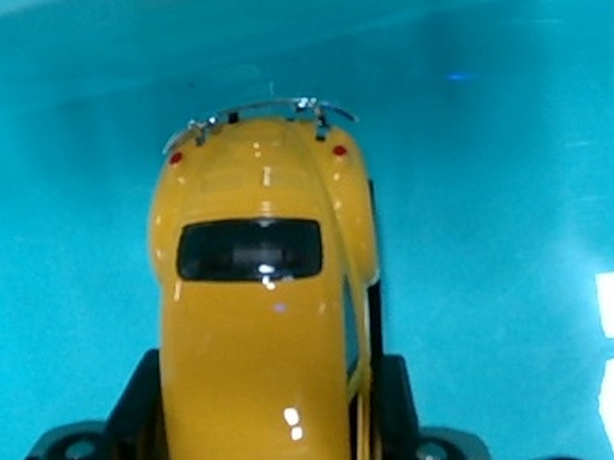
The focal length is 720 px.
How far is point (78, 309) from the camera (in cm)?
21.3
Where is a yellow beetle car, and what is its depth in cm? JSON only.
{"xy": [261, 218], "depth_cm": 13.3}
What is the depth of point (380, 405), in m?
0.134
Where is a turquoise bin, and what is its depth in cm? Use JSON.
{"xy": [611, 34], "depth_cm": 17.3}
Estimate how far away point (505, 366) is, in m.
0.189
